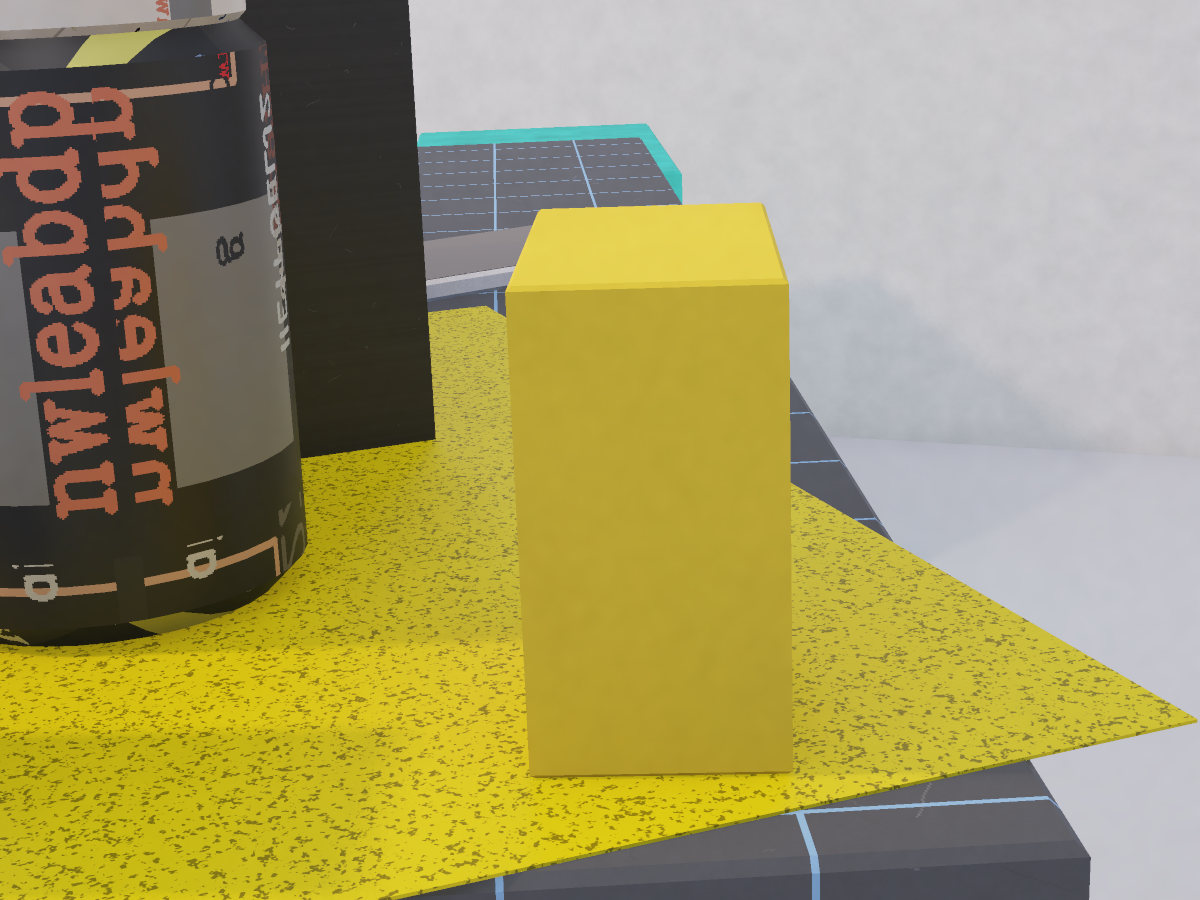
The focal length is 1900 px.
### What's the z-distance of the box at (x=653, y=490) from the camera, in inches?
about 11.9 inches

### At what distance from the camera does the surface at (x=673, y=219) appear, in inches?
about 13.8 inches

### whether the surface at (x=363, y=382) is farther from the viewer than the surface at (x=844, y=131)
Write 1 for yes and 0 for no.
0

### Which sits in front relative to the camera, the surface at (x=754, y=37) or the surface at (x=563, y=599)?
the surface at (x=563, y=599)

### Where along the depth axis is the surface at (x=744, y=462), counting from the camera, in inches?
about 11.9 inches

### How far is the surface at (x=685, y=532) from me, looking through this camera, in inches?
about 12.0 inches

